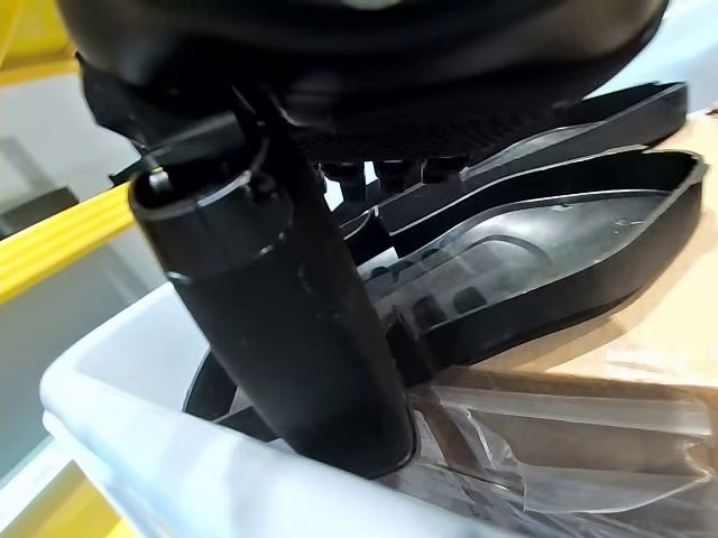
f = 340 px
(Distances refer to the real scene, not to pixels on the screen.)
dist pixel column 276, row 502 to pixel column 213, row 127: 7.3 cm.
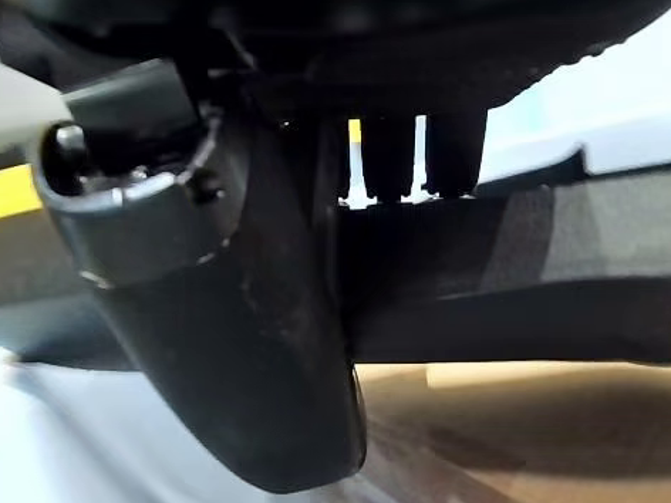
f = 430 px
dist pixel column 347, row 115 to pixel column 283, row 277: 3.0 cm.
